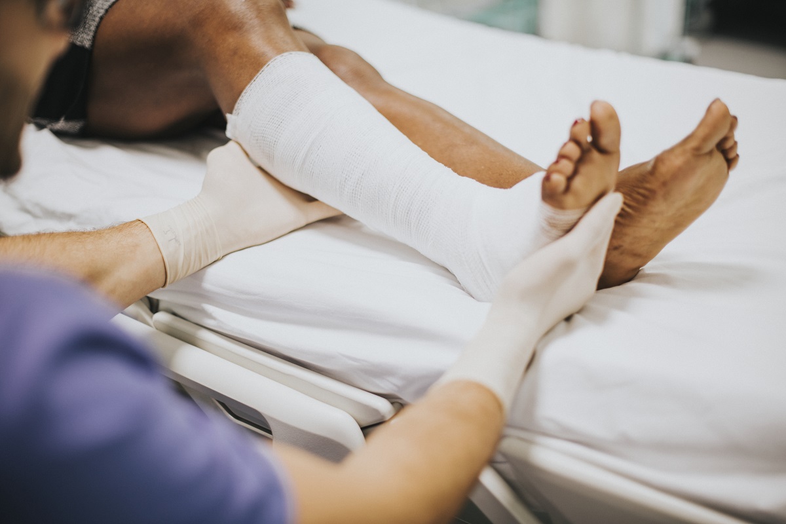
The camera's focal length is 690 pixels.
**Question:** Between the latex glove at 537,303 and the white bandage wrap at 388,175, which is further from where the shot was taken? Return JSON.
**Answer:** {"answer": "white bandage wrap"}

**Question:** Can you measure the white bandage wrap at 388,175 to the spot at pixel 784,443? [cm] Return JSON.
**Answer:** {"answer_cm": 40.8}

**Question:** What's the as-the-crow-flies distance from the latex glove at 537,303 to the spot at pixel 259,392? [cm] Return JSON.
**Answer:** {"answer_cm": 28.0}

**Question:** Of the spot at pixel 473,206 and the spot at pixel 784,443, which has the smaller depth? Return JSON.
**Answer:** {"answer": "spot at pixel 784,443"}

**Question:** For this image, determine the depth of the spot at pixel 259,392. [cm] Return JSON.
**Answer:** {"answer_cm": 66.8}

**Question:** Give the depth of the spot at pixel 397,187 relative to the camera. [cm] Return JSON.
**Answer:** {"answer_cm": 68.4}

